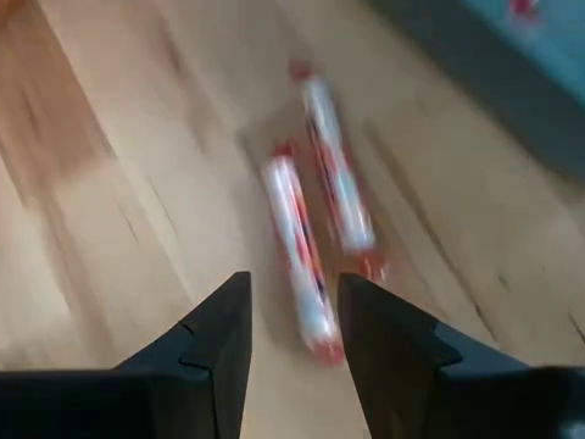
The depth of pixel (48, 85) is 16.4 cm.
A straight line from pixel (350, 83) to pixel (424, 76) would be 2.8 cm long.
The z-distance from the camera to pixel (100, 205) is 15.6 cm.
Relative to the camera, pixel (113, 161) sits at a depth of 15.8 cm.
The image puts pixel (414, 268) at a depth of 14.8 cm.
